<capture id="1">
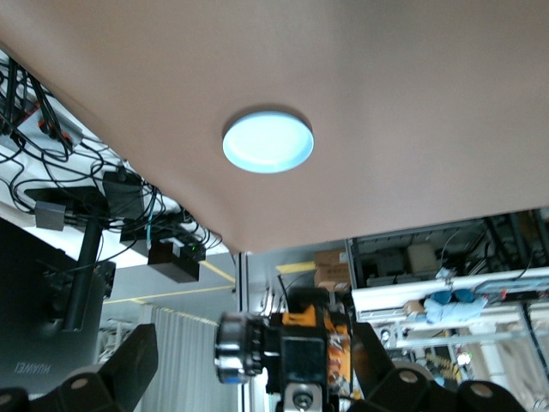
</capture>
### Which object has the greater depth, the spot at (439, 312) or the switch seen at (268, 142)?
the spot at (439, 312)

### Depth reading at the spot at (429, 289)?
210.7 cm

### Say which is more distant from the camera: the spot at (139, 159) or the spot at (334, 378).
the spot at (139, 159)

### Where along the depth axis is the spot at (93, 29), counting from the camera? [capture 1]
45.7 cm

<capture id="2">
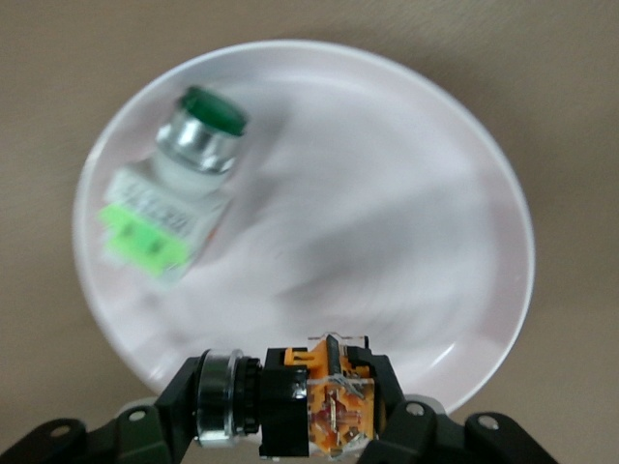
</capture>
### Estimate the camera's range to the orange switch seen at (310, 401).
13.0 cm

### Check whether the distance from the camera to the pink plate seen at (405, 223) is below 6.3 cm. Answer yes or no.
no

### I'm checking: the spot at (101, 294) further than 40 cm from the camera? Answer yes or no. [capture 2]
no

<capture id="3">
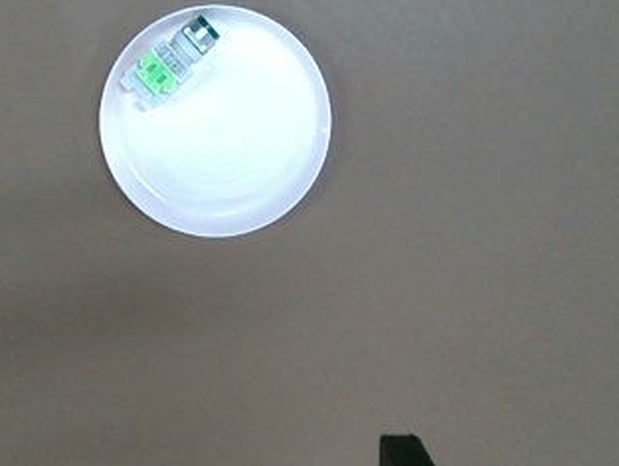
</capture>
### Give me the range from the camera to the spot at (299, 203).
64.0 cm

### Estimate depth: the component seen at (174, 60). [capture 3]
57.6 cm

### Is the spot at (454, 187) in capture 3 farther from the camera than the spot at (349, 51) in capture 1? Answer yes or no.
yes

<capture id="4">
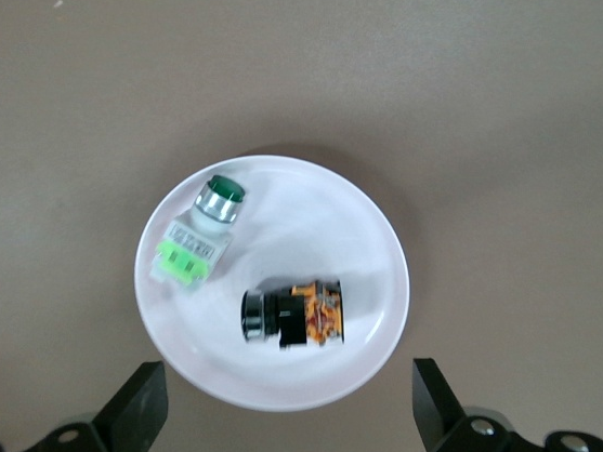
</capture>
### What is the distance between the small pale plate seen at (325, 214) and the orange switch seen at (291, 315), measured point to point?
6.9 cm

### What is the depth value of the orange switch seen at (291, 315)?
27.3 cm

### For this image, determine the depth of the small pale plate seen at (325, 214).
28.1 cm

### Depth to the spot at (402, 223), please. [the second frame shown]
15.5 cm

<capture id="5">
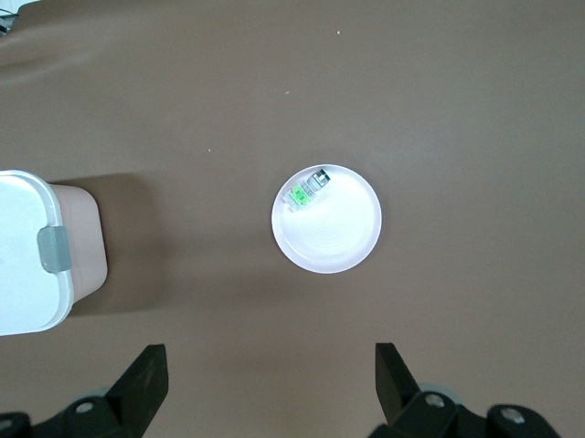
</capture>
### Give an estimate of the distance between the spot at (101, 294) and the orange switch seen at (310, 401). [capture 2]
10.7 cm

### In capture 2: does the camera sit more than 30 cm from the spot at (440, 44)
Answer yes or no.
no

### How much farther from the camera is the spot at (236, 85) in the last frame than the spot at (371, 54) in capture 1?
9.0 cm

